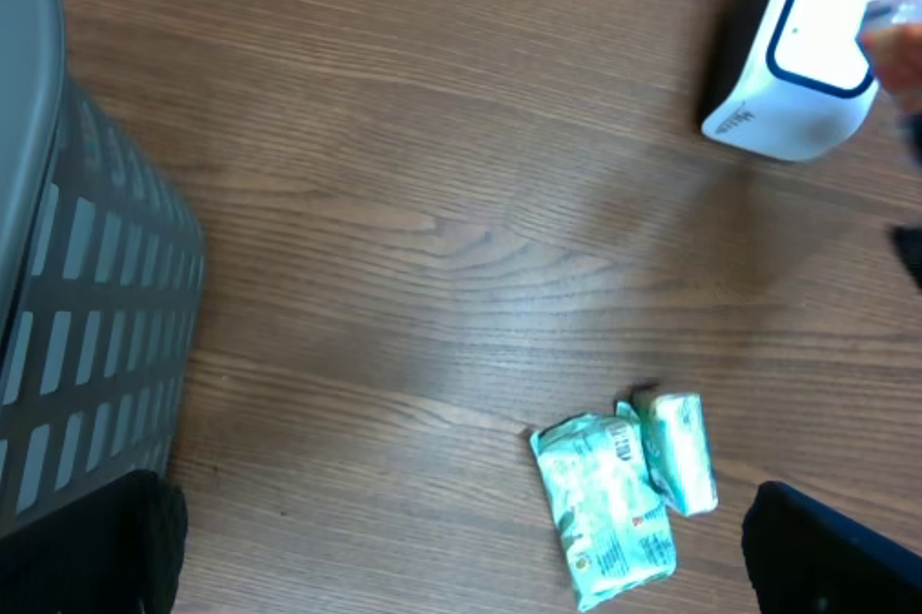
[request] Tell me whether the jaws would still fall short of the grey slatted basket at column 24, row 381 once pushed 0.034 meters along their axis. Answer yes or no.
[reply] Yes.
[request] Tell me the sideways offset of the grey slatted basket relative to the end effector. Use m. Tell me briefly.
[reply] About 0.124 meters left.
[request] How far to go forward till I'm level with the packet at column 607, row 507 in m? Tell me briefly.
[reply] 0.216 meters in the pointing direction.
[request] From the wrist camera, does the packet at column 607, row 507 show up left or right of the gripper? Tell me briefly.
[reply] Right, that's it.
